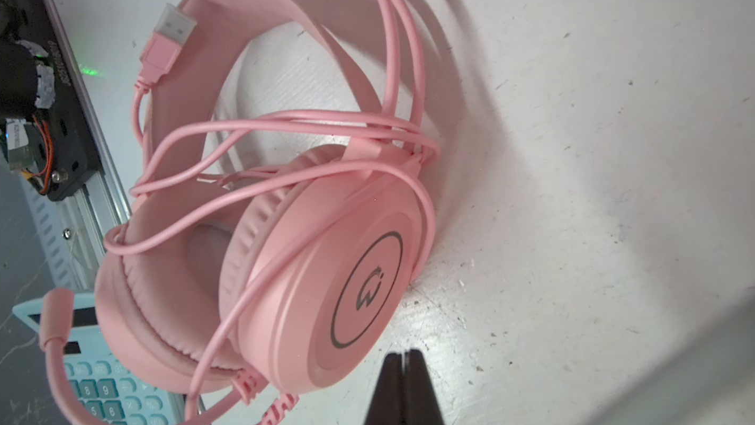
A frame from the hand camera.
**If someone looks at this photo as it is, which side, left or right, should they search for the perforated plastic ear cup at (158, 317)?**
left

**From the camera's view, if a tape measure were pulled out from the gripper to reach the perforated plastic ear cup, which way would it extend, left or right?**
left

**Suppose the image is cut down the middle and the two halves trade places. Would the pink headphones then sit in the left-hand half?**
no

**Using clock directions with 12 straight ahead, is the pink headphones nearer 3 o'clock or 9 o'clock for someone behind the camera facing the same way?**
9 o'clock

